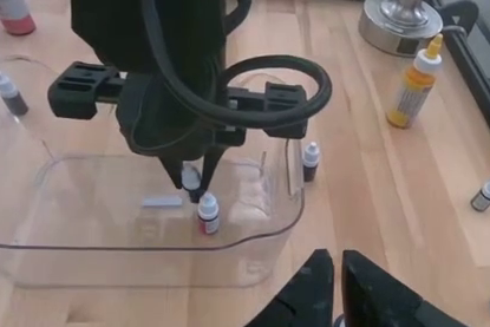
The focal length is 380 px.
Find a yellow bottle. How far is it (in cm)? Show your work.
Pixel: (419, 78)
Edges: (394, 124), (441, 35)
Apparent span = sqrt((441 - 394)^2 + (124 - 35)^2) = 101 px
Physical span: about 11.1 cm
Depth = focal length * physical span / apparent span = 380 * 11.1 / 101 = 41.8 cm
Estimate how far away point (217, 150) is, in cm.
29.5
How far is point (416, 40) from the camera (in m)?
0.562
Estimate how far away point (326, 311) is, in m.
0.073
